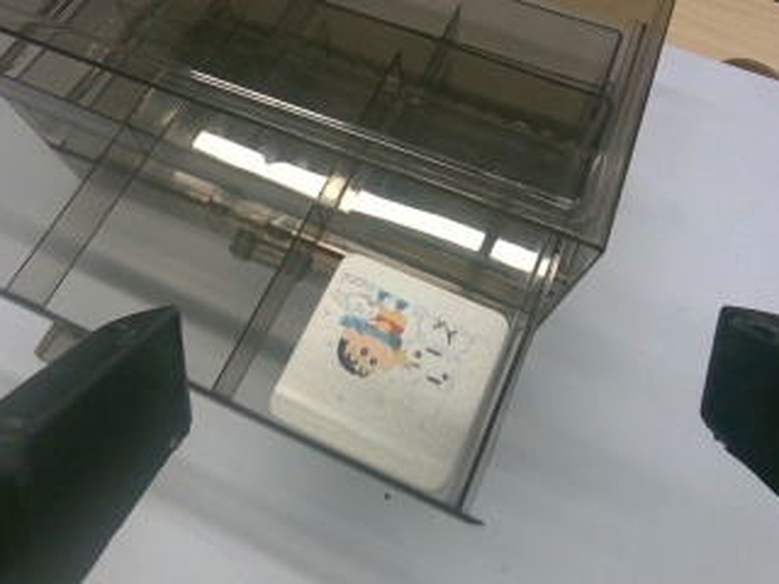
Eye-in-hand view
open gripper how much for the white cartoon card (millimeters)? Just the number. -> 57
